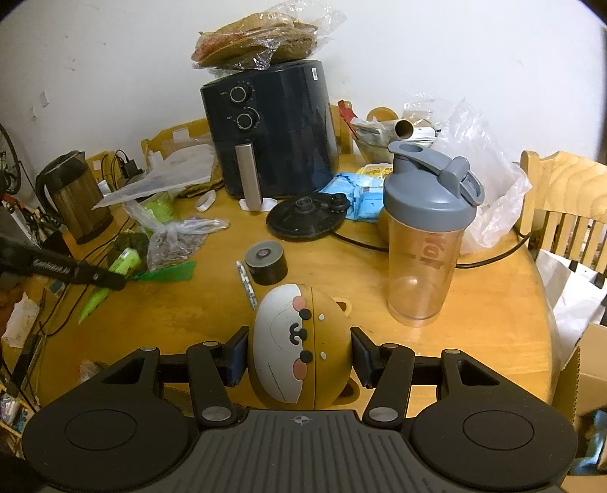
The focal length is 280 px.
(1) which one is more distant pixel <494, 305> or pixel <309, 333>
Solution: pixel <494, 305>
(2) which one is more distant pixel <230, 379> or pixel <118, 393>
Solution: pixel <230, 379>
(3) which one is more distant pixel <164, 459> or pixel <464, 392>
Solution: pixel <464, 392>
(4) What is the depth value of pixel <360, 344> (millimeters)?
Solution: 117
(5) How long would a straight line from pixel <164, 459> to pixel <360, 344> be (millimeters)?
Solution: 90
(6) I need the actual distance from pixel <464, 392> to pixel <494, 305>, not the on-screen one. (Unit: millimeters)
Solution: 220
